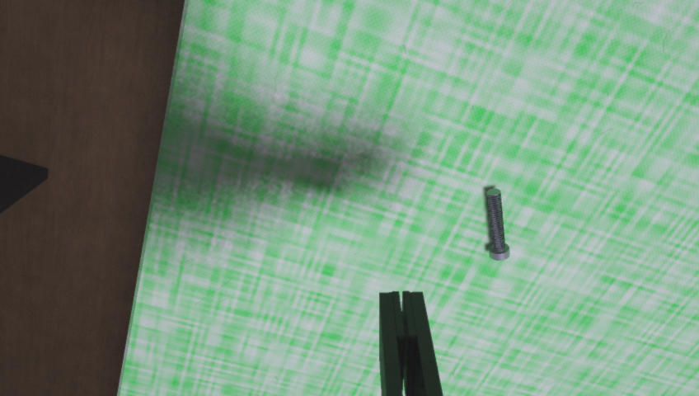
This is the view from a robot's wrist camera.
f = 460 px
[request] What's farther from the viewpoint: the bolt near (496,227) or the point at (114,27)?
[reply] point at (114,27)
[request] Who is nearer to the camera, the point at (367,376) or the point at (533,181)?
[reply] point at (533,181)
[request] How far away does the point at (94,389) sit from the point where this was shot, in cm?
[reply] 154.8
[request] How far would I have to move to get from the point at (533,181) to the bolt near (496,227) in a straight line, in cm?
[reply] 2.6
[request] How far does the camera sit from the point at (462,176), in cm?
[reply] 20.1
[request] Give the depth of the point at (305,73) relative to the camera. (Unit: cm)
[reply] 18.1
[request] What's the distance to the point at (467,219) from the camera position, in cm?
[reply] 21.2
[request] How far does the point at (367,376) sit from the point at (305,73), in cm?
[reply] 17.0
